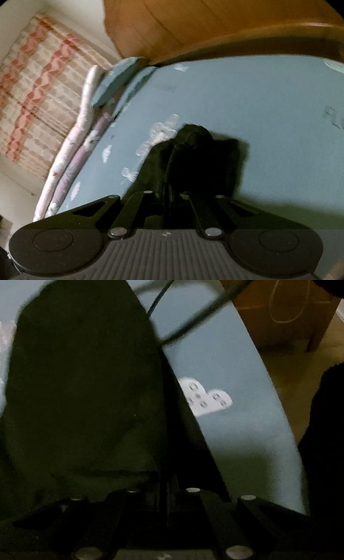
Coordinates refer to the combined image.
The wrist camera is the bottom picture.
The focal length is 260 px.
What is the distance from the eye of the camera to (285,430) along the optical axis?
0.28m

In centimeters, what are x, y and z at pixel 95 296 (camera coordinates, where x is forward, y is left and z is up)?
(33.9, 11.3, 18.4)

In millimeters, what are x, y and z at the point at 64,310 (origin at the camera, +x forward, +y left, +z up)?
(336, 162, 166)

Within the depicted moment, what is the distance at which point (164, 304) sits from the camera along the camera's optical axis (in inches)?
14.74

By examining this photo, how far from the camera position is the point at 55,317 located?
333 millimetres

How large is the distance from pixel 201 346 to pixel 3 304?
17.49 inches

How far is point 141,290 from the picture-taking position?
39.2cm

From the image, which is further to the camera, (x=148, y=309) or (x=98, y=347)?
(x=148, y=309)

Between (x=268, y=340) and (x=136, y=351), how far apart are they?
2.171ft

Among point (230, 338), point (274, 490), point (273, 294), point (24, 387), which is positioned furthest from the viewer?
point (273, 294)

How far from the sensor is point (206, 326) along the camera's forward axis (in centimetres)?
35.0

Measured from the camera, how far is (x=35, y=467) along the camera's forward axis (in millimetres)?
249

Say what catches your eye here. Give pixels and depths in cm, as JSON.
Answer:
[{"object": "dark garment", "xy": [77, 377], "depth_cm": 29.3}]

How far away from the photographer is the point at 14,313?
0.41 meters

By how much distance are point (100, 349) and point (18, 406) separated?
12.8 cm

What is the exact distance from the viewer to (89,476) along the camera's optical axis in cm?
23.9

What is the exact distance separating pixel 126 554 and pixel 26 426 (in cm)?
26.4

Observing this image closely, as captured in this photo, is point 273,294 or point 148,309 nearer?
point 148,309
